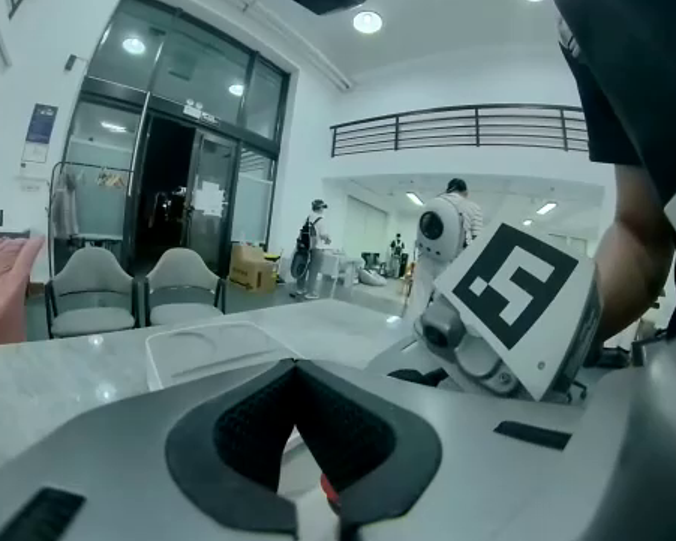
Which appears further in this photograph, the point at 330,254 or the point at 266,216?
the point at 266,216

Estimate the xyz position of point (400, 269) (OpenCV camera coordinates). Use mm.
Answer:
(2018, -36, 7294)

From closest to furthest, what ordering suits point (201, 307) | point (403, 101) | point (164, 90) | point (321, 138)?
point (201, 307) → point (164, 90) → point (403, 101) → point (321, 138)

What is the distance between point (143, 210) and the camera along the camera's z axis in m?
2.423

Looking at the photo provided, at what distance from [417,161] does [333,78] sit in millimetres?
2986

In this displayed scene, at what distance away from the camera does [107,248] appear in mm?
2082

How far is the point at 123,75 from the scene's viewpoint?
5.044 ft

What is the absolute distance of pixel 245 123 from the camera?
347.5 centimetres

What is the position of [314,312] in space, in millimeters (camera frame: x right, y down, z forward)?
(-98, 178, 943)

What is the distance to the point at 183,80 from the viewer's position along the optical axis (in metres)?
2.305

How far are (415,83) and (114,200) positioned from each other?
19.856 ft

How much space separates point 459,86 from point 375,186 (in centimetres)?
297.7

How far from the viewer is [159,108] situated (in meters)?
2.108

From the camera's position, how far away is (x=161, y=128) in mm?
2274

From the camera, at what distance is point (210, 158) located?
3107 mm

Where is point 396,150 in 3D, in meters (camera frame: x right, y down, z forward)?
(1.285, -2.442, 4.343)

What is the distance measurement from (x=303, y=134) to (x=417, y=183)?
2736 mm

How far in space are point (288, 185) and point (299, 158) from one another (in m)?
0.691

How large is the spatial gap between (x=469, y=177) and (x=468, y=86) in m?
1.916

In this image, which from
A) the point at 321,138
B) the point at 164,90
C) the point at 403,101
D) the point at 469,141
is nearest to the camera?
the point at 164,90

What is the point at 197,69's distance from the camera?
2410 mm

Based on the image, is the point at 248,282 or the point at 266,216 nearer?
the point at 248,282

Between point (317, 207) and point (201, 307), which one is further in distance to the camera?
point (317, 207)
